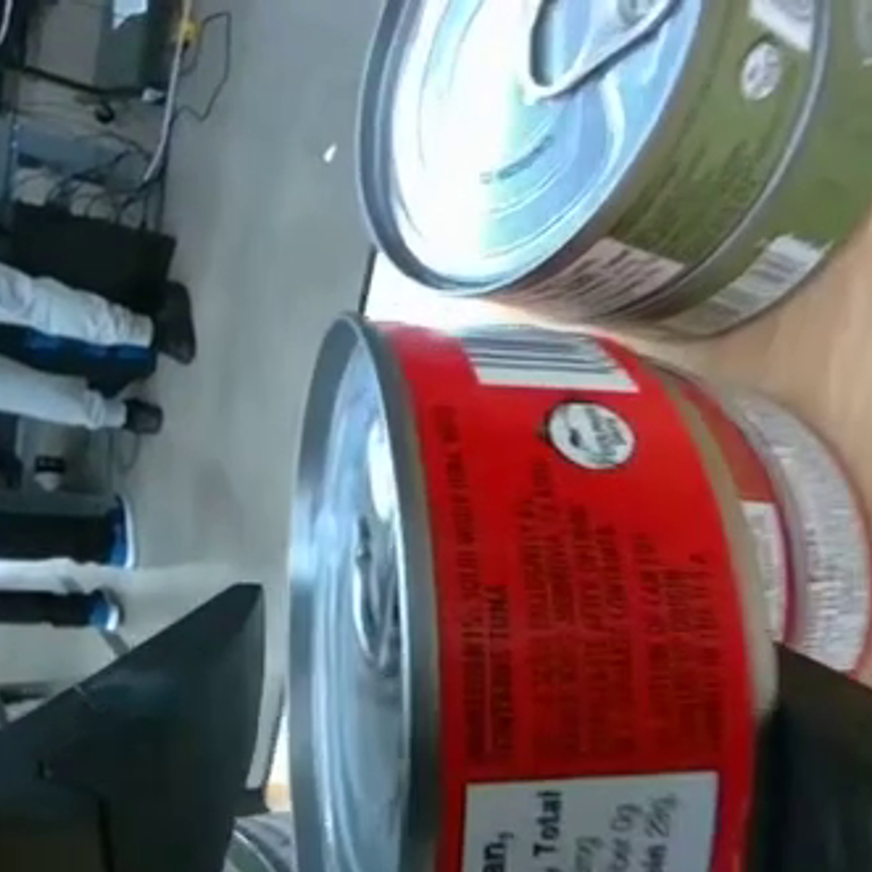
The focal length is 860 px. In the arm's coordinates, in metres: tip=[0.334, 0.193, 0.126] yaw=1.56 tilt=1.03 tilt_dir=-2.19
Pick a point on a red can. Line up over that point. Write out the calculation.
Red can: pixel (536, 662)
Spot straight below the gripper: (813, 625)
Error right in the image ~ 0.029 m (measured in the arm's xy plane; from this camera angle, the point appears left of the landing spot)
Error up in the image ~ -0.003 m
Image right, in the arm's axes = (cos(yaw), sin(yaw)) = (cos(1.56), sin(1.56)) = (0.011, 1.000)
Image up, in the arm's axes = (-sin(yaw), cos(yaw)) = (-1.000, 0.011)
Move = error right * image right + error up * image up = 0.029 * (0.011, 1.000) + (-0.003) * (-1.000, 0.011) = (0.003, 0.029) m
New position = tip + move = (0.334, 0.193) + (0.003, 0.029) = (0.337, 0.222) m
Length of the move = sqrt(0.003**2 + 0.029**2) = 0.029 m
Lined up already (within 0.02 m)? 0.029 >= 0.02, so no
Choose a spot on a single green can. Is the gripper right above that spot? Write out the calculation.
Single green can: pixel (641, 143)
Spot straight below the gripper: (813, 625)
Error right in the image ~ 0.014 m (measured in the arm's xy plane; from this camera angle, the point appears left of the landing spot)
Error up in the image ~ 0.070 m
Image right, in the arm's axes = (cos(yaw), sin(yaw)) = (cos(1.56), sin(1.56)) = (0.011, 1.000)
Image up, in the arm's axes = (-sin(yaw), cos(yaw)) = (-1.000, 0.011)
Move = error right * image right + error up * image up = 0.014 * (0.011, 1.000) + 0.070 * (-1.000, 0.011) = (-0.070, 0.015) m
New position = tip + move = (0.334, 0.193) + (-0.070, 0.015) = (0.264, 0.208) m
Length of the move = sqrt((-0.070)**2 + 0.015**2) = 0.072 m
Lined up (within 0.02 m)? 0.072 >= 0.02, so no
